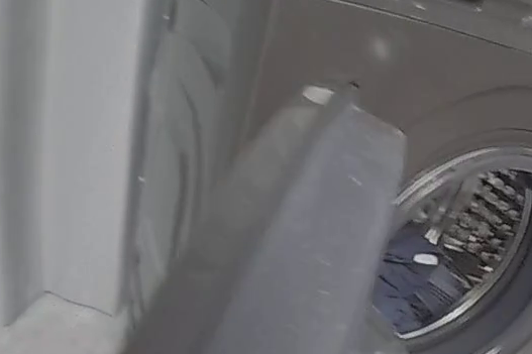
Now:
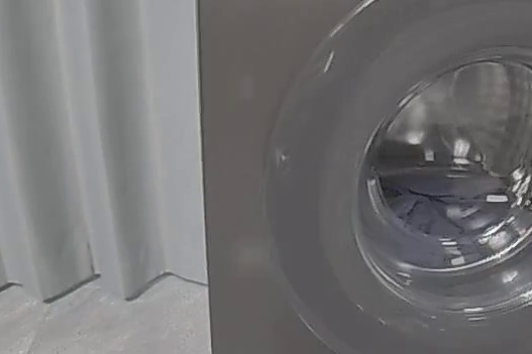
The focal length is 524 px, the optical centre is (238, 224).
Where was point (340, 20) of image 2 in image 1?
[396, 124]
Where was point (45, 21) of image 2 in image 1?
out of view
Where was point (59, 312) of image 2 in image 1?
out of view
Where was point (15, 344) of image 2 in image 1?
out of view
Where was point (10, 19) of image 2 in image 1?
out of view
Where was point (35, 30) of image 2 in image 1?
out of view
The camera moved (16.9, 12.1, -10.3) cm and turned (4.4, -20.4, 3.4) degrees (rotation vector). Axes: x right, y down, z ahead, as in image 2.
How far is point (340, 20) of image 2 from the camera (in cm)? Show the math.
In image 1: (396, 124)
Lens distortion: too large to triangulate
Depth by eye ≈ 45.3 cm
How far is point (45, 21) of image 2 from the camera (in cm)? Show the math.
In image 1: out of view, so can't triangulate
Depth by eye ≈ 96.3 cm
